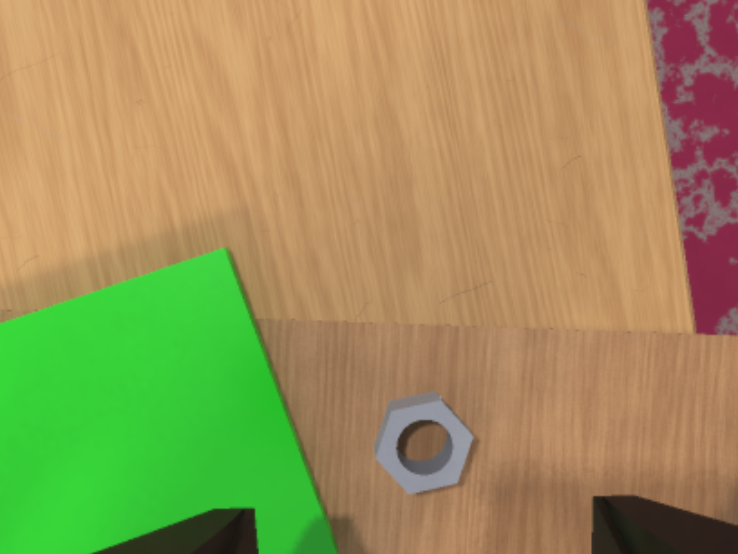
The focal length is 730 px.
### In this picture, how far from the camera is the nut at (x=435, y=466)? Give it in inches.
8.7 inches

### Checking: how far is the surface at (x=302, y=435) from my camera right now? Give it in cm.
22.6 centimetres

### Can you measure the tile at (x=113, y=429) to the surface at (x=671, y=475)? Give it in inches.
6.9 inches

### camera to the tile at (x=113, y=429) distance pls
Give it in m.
0.218 metres

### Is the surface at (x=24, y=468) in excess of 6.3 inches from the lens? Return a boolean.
True

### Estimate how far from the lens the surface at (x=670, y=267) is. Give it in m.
0.227 metres

